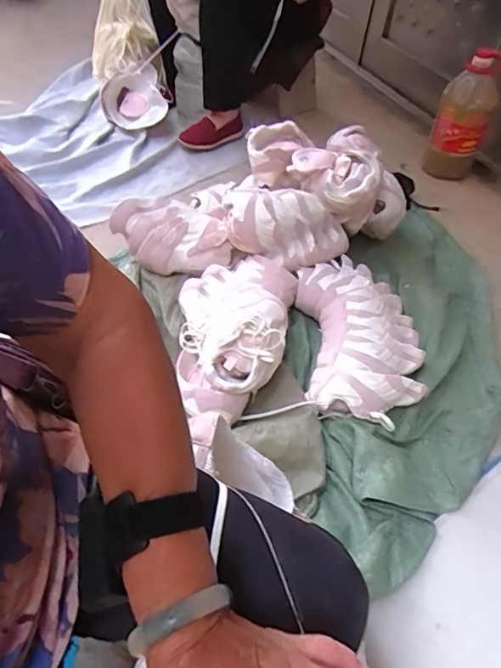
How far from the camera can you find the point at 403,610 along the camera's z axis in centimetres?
70.7

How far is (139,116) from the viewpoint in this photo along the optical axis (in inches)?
62.08

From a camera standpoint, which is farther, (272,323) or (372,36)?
(372,36)

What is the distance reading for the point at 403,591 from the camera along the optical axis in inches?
28.47

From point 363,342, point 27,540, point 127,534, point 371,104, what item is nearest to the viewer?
point 127,534

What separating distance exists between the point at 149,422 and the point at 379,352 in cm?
66.1

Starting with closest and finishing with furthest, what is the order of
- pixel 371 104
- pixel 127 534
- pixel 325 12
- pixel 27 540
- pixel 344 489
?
pixel 127 534 < pixel 27 540 < pixel 344 489 < pixel 325 12 < pixel 371 104

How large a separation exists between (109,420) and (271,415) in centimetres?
55.8

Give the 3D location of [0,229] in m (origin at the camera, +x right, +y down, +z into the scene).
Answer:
(-0.128, -0.054, 0.246)

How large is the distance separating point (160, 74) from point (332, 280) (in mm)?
1103

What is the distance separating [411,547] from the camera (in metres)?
0.770

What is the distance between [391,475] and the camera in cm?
78.7

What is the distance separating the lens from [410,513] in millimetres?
787

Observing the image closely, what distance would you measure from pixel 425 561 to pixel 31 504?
0.652 m

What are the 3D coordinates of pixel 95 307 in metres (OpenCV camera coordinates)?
(-0.097, -0.017, 0.301)

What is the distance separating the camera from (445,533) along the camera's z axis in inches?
31.37

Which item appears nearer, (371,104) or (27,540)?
(27,540)

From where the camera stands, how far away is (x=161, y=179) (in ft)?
4.813

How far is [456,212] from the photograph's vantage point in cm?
142.2

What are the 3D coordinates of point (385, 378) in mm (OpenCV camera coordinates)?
(237, 79, 849)

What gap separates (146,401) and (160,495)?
2.32 inches

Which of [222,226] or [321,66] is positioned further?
[321,66]

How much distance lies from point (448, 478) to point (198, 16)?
134.3 cm
